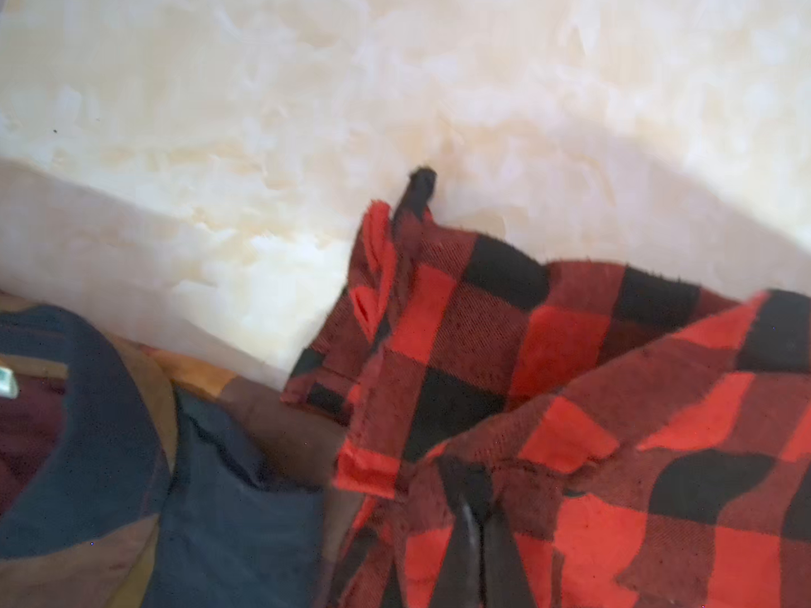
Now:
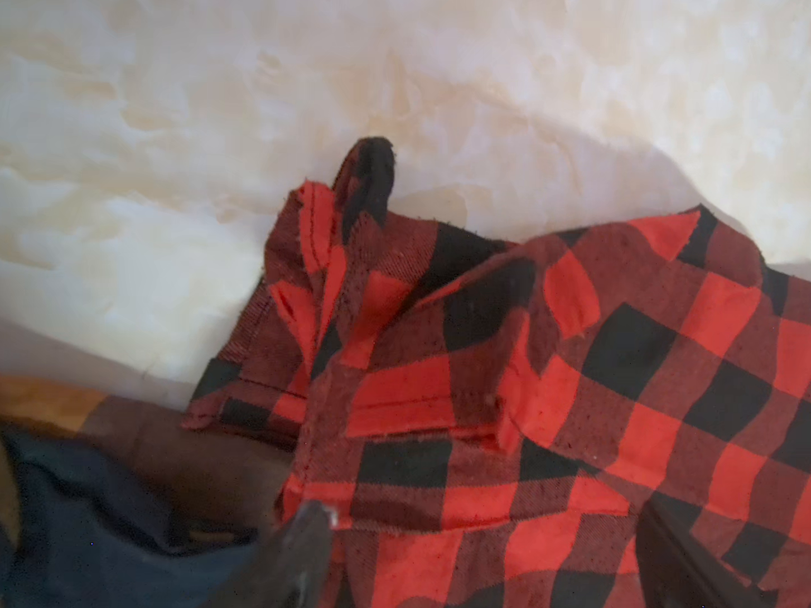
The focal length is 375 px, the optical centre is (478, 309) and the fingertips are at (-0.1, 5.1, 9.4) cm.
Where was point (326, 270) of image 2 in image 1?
[382, 266]
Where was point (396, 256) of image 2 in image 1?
[437, 248]
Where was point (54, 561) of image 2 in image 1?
[190, 489]
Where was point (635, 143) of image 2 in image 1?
[669, 151]
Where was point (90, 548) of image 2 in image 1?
[210, 478]
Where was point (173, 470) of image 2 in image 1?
[272, 435]
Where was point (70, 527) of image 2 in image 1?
[202, 462]
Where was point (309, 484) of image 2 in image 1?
[360, 450]
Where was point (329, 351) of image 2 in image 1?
[382, 336]
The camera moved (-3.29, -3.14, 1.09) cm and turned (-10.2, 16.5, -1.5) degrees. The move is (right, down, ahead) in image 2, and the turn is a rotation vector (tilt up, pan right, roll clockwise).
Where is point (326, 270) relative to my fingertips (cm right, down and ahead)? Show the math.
In image 1: (382, 266)
Lens distortion: small
Without the rotation = (382, 266) rotated by (10.2, -16.5, 1.5) degrees = (249, 181)
Disparity in y = 181 − 270 = -89 px
Pixels from centre = 181 − 309 = -128 px
Depth = (focal length × move down − pixels from centre × move ahead) ÷ disparity = (375 × (-3.14) − (-128) × 1.09) ÷ (-89) = (-1177.5 − (-139.52)) ÷ (-89) = -1037.98 ÷ (-89) = 11.7 cm
Right of the camera = (x − centre x) × depth ÷ focal length = (326 − 478) × 11.7 ÷ 375 = -4.7 cm
Down from the camera = (y − centre y) × depth ÷ focal length = (270 − 309) × 11.7 ÷ 375 = -1.2 cm
From the fingertips = (right, down, depth) − fingertips = (-4.7, -1.2, 11.7) − (-0.1, 5.1, 9.4) = (-4.6, -6.3, 2.3) cm
Between the fingers? no
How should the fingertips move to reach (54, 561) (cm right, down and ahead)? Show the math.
In image 1: (190, 489)
Lens distortion: small
Without the rotation = (190, 489) rotated by (10.2, -16.5, 1.5) degrees = (-6, 446)
Disparity in y = 446 − 561 = -115 px
Pixels from centre = 446 − 309 = 137 px
Depth = (focal length × move down − pixels from centre × move ahead) ÷ disparity = (375 × (-3.14) − 137 × 1.09) ÷ (-115) = (-1177.5 − 149.33) ÷ (-115) = -1326.83 ÷ (-115) = 11.5 cm
Right of the camera ≈ -13.1 cm
Down from the camera ≈ 7.2 cm
From the fingertips = (right, down, depth) − fingertips = (-13.1, 7.2, 11.5) − (-0.1, 5.1, 9.4) = (-13.0, 2.1, 2.1) cm
Between the fingers? no
